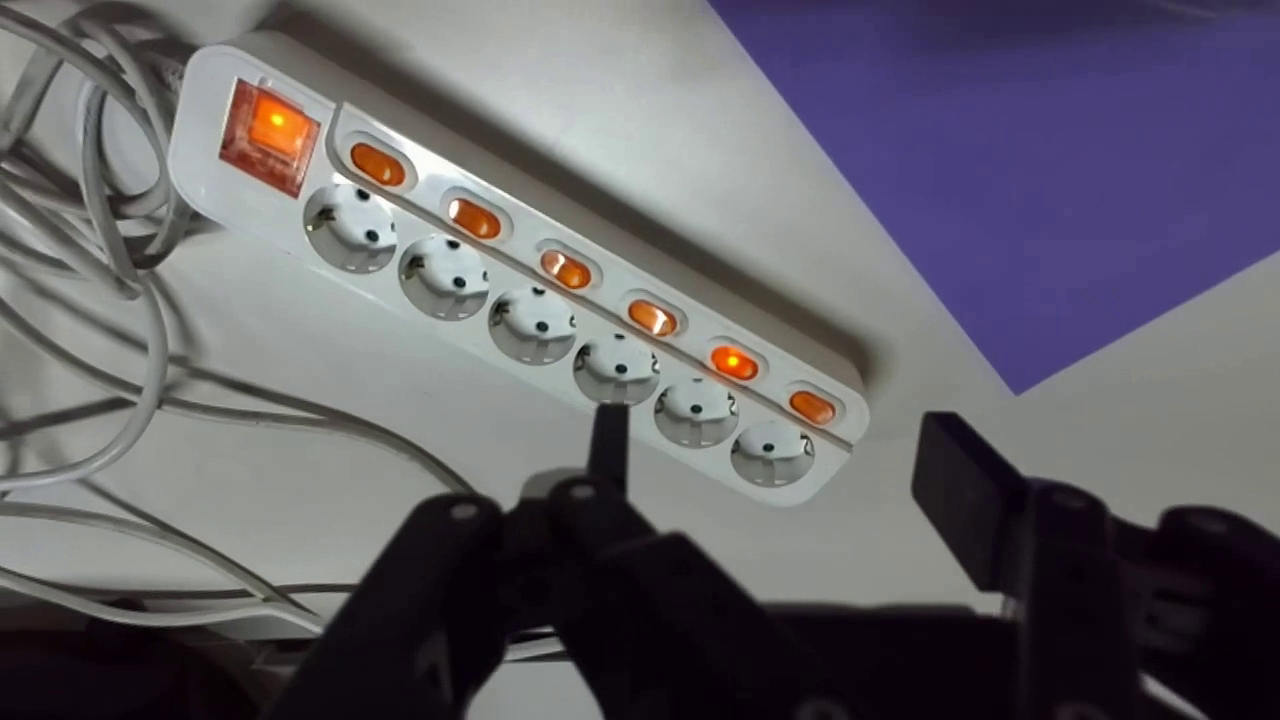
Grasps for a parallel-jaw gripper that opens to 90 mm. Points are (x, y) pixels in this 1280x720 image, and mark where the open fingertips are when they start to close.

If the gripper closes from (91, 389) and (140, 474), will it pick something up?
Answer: Yes

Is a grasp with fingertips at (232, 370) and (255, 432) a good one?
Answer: Yes

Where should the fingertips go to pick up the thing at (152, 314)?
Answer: [[205, 367], [210, 432]]

